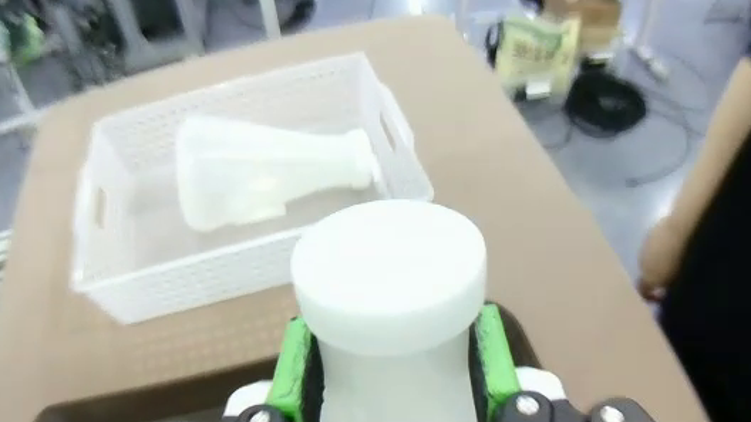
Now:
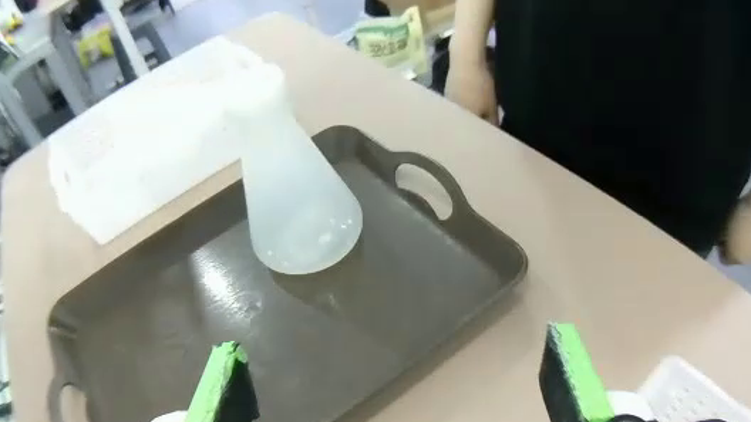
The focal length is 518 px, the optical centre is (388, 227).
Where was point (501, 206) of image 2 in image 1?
out of view
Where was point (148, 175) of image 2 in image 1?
[204, 272]
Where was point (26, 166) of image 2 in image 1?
[71, 118]
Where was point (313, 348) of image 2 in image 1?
out of view
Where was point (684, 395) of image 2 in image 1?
out of view
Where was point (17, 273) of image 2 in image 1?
[17, 294]
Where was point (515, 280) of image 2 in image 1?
out of view
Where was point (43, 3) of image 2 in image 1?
out of view
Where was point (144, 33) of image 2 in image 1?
out of view
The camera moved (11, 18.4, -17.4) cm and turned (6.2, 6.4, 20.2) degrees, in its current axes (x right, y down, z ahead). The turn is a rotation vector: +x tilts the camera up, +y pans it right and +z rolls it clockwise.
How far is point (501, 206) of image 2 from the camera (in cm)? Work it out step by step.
Match in image 1: out of view, so can't triangulate
Depth ≈ 47.5 cm
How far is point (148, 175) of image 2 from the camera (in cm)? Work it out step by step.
Match in image 1: (204, 272)
Lens distortion: too large to triangulate
Depth ≈ 52.5 cm
